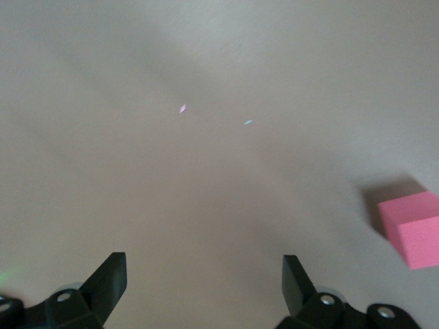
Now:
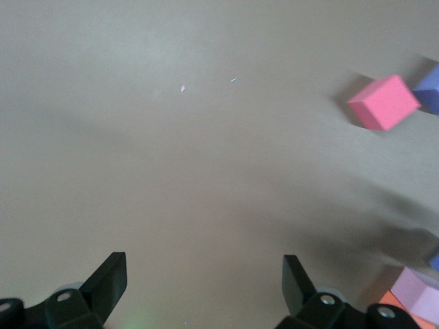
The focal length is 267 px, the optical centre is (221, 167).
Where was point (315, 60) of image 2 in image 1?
[360, 137]
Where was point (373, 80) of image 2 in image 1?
[424, 189]
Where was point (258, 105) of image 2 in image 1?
[266, 163]
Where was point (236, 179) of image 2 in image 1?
[210, 233]
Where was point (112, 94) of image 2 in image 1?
[97, 84]
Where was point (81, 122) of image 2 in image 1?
[54, 102]
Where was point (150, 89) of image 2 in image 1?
[144, 95]
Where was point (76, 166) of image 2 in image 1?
[38, 149]
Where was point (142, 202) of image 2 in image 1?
[100, 214]
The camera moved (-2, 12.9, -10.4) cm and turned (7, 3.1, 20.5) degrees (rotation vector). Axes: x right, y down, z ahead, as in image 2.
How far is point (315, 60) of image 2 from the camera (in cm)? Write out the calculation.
Match in image 1: (360, 137)
Lens distortion: small
With the camera's turn undone = (360, 137) rotated by (-7, -3.1, -20.5) degrees = (328, 127)
Disparity in y = 127 - 60 = 67 px
Pixels from centre = 127 - 167 = -40 px
Depth = (focal length × move down - pixels from centre × move ahead) / disparity = (267 × 12.9 - (-40) × (-10.4)) / 67 = (3444.3 - 416) / 67 = 3028.3 / 67 = 45.2 cm
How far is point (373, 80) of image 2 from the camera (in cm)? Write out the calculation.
Match in image 1: (424, 189)
Lens distortion: small
With the camera's turn undone = (424, 189) rotated by (-7, -3.1, -20.5) degrees = (403, 152)
Disparity in y = 152 - 80 = 72 px
Pixels from centre = 152 - 167 = -15 px
Depth = (focal length × move down - pixels from centre × move ahead) / disparity = (267 × 12.9 - (-15) × (-10.4)) / 72 = (3444.3 - 156) / 72 = 3288.3 / 72 = 45.7 cm
